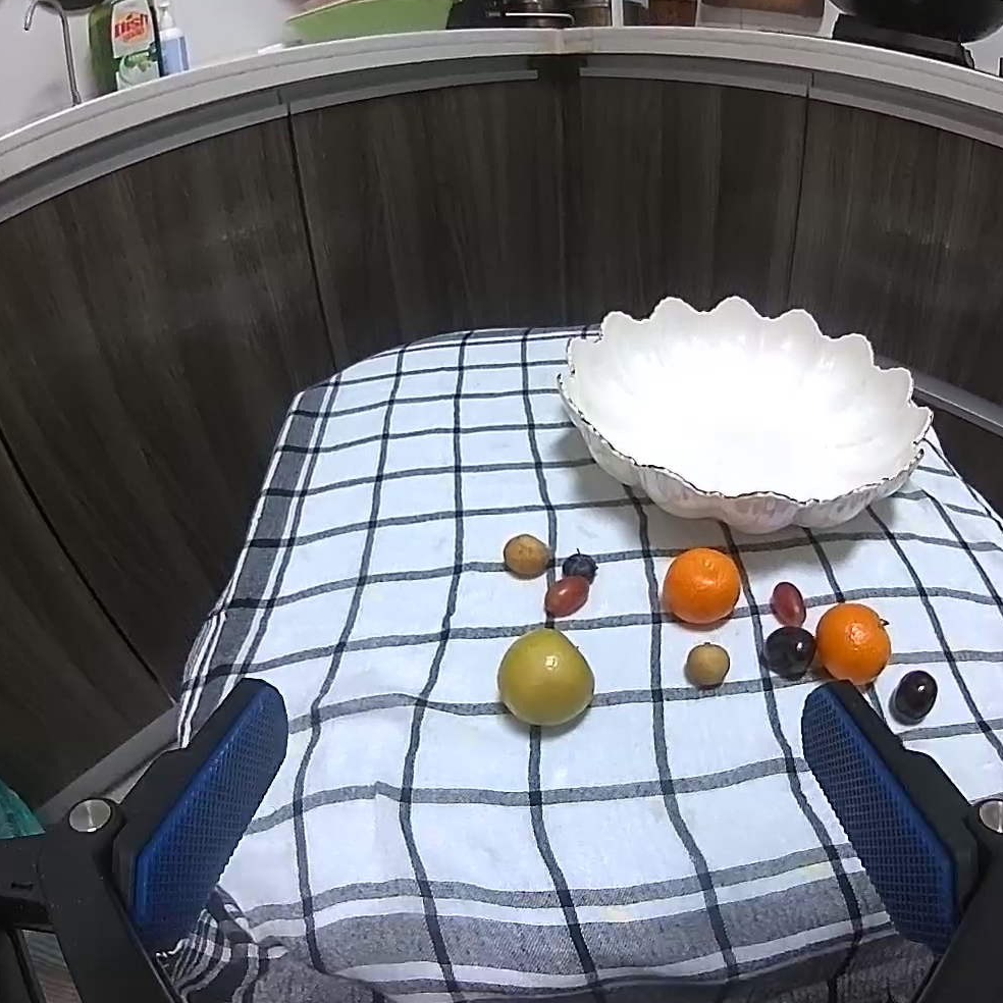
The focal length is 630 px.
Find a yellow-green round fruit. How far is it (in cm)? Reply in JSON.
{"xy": [542, 679], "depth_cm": 28.2}
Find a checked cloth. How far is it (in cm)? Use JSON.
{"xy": [452, 891], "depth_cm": 23.3}
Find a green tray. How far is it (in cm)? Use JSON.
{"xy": [373, 12], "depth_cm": 77.3}
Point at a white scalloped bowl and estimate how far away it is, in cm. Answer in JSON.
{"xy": [752, 422], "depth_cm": 50.1}
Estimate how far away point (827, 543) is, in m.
0.395
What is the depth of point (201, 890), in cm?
7.0
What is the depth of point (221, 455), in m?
0.656
